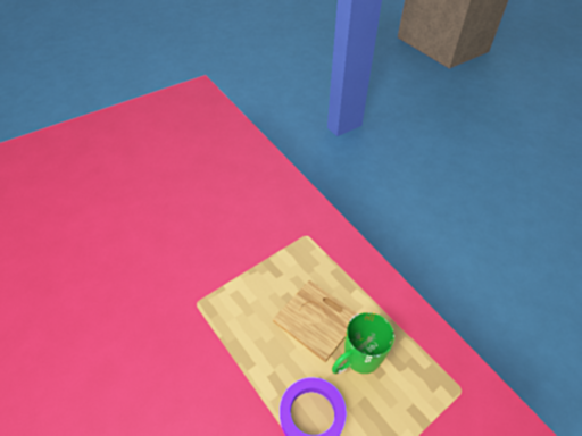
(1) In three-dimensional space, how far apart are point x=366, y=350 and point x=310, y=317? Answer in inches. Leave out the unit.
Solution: 4.8
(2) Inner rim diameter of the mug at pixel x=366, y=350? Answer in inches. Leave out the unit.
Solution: 3.1
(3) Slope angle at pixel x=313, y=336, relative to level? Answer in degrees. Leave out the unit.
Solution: 0
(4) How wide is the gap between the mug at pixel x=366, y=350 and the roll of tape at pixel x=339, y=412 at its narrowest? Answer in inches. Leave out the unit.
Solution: 0.7
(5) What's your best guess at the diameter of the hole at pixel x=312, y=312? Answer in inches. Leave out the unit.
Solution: 1.9
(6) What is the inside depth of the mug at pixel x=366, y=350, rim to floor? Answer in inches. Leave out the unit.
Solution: 3.7
